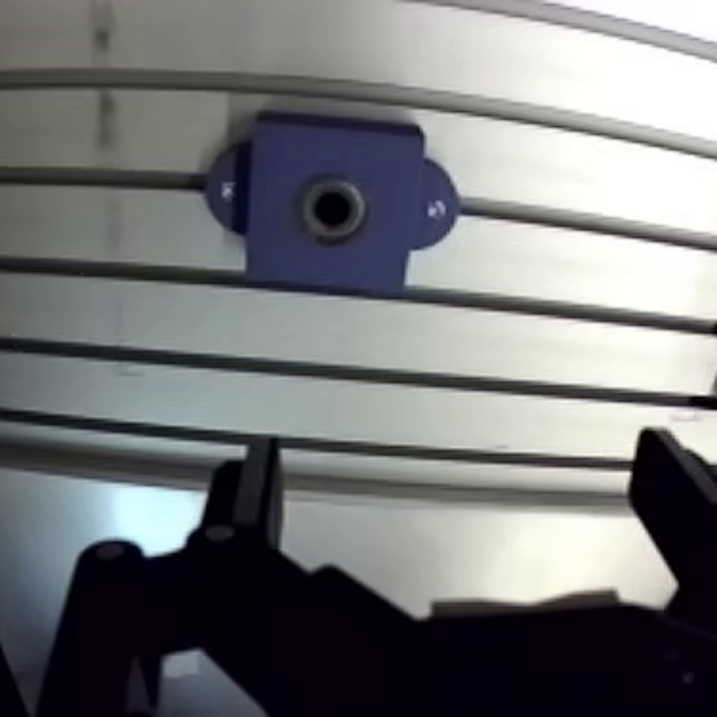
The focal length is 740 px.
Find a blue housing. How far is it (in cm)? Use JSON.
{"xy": [279, 231], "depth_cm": 32.6}
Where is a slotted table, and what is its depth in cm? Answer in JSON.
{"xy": [100, 325], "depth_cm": 38.1}
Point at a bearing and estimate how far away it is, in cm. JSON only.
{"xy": [311, 206], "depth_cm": 32.0}
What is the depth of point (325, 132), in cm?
30.4
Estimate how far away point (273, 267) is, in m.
0.335
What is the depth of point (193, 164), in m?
0.335
